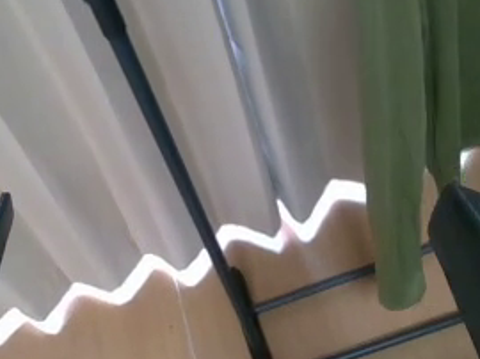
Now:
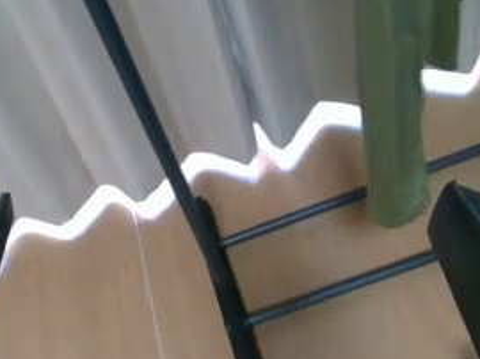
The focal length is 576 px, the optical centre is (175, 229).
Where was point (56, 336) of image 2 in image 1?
out of view
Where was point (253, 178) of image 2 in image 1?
[278, 250]
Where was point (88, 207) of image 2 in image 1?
[135, 274]
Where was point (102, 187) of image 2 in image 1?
[146, 256]
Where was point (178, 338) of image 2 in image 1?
out of view
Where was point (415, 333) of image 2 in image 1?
out of view
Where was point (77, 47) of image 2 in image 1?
[139, 160]
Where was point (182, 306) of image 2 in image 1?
out of view
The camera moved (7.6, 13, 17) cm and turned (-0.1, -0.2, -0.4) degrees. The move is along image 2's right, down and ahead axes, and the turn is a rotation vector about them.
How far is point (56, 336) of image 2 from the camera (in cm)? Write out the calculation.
In image 1: out of view, so can't triangulate
Depth by eye ≈ 92.9 cm
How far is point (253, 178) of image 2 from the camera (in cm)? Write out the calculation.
In image 1: (278, 250)
Lens distortion: small
With the camera's turn undone = (278, 250) rotated by (0.1, 0.2, 0.4) degrees = (280, 250)
Disparity in y = 250 - 178 = 72 px
Pixels from centre = 250 - 229 = 21 px
Depth = (focal length × move down - pixels from centre × move ahead) / disparity = (576 × 13 - 21 × 17) / 72 = (7488 - 357) / 72 = 7131 / 72 = 99.0 cm
